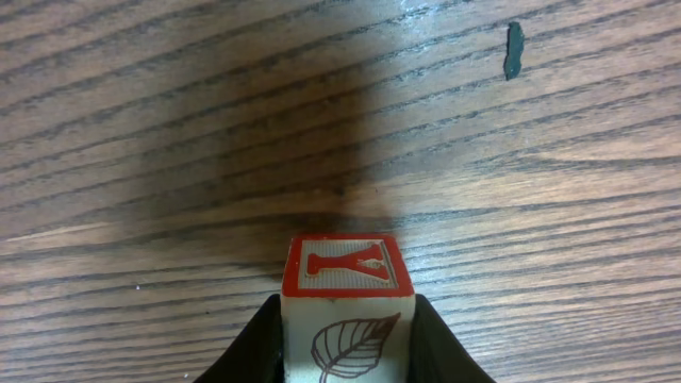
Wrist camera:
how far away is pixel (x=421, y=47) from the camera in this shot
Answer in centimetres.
Estimated at 8.5cm.
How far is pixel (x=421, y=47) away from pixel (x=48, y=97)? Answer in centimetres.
Looks like 9.4cm.
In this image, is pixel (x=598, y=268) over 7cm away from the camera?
Yes.
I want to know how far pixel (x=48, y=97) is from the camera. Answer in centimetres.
Somewhere near 8.5cm.
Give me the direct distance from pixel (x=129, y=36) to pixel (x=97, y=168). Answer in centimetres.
Best guess: 3.6cm.
